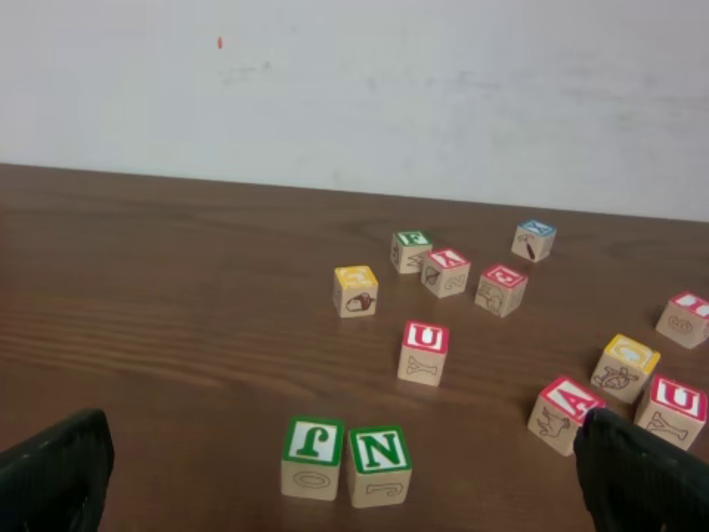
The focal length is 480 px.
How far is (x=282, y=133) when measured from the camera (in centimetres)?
58.9

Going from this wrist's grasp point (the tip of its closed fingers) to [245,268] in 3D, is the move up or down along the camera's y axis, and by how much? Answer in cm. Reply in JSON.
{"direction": "up", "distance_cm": 3.2}

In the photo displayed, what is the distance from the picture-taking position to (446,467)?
0.28 m

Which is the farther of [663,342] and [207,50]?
[207,50]

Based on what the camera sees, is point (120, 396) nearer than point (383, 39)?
Yes

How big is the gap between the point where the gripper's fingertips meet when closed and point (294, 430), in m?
0.18

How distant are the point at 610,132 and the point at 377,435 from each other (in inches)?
19.17

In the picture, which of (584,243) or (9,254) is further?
(584,243)

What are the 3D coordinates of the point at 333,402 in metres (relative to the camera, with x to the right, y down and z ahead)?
(-0.015, 0.091, 0.319)

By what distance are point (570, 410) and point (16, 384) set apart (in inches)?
13.98

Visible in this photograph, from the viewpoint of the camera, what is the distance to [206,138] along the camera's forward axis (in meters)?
0.60

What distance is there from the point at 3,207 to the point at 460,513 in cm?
55.9

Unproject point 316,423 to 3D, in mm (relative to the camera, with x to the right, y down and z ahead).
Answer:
(-21, 87, 265)

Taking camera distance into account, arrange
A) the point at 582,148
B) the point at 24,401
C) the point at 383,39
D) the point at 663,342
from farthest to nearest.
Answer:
the point at 582,148
the point at 383,39
the point at 663,342
the point at 24,401

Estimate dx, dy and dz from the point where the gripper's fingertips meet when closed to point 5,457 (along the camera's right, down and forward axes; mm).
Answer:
(-51, -4, -23)

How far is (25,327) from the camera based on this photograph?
35.9 centimetres

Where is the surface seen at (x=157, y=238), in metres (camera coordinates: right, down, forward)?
(-0.203, -0.028, 0.488)

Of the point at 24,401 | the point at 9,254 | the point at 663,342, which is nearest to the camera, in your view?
the point at 24,401

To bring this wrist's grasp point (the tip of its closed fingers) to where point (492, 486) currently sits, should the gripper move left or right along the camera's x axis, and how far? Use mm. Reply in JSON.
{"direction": "right", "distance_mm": 83}

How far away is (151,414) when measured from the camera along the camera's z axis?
0.30 metres

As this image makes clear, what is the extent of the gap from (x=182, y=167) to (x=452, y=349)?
43.5 cm

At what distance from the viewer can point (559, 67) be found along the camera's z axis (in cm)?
53.3

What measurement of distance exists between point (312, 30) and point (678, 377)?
1.568 feet

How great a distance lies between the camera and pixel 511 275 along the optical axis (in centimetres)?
41.2

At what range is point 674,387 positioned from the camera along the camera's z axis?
311 millimetres

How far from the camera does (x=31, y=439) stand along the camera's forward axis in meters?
0.08

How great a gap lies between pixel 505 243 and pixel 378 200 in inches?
6.50
